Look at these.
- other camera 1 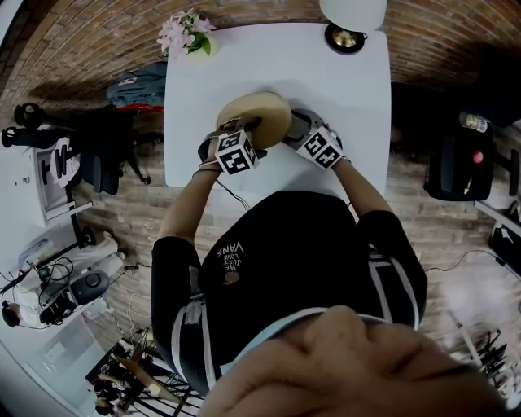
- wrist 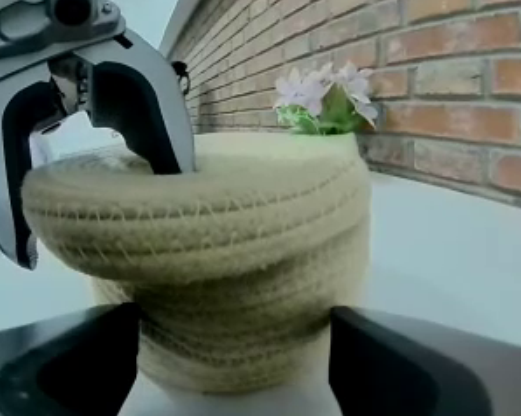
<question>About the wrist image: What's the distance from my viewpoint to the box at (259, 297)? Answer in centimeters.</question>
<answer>9.0 centimeters</answer>
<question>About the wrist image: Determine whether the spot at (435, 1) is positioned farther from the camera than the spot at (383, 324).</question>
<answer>yes</answer>
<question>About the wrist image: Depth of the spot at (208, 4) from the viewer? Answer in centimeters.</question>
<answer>101.5 centimeters</answer>
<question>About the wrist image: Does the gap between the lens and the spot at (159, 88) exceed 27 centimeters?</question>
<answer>no</answer>
